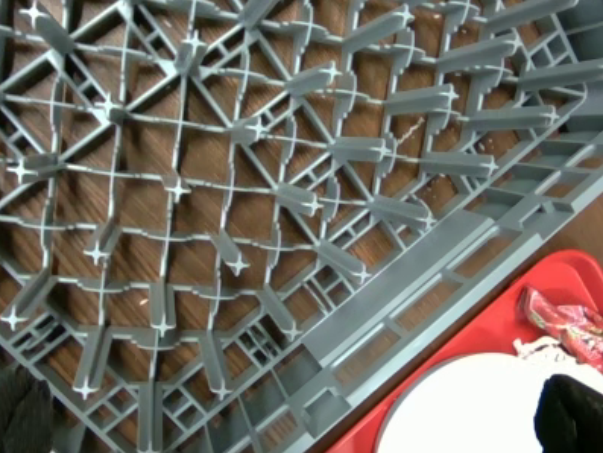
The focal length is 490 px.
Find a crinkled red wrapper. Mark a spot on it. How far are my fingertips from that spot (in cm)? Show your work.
Where the fingertips would meet: pixel (289, 403), depth: about 9.5 cm
Crinkled red wrapper: pixel (594, 339), depth: about 45.1 cm
Ahead = object depth - fingertip depth = 45.1 - 9.5 = 35.6 cm
Right of the fingertips: about 27.8 cm
Down from the fingertips: about 6.8 cm
Total distance = sqrt(ahead^2 + right^2 + down^2) = sqrt(35.6^2 + 27.8^2 + 6.8^2) = 45.7 cm
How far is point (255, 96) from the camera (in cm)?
33.9
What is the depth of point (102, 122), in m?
0.313
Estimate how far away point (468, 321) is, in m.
0.427
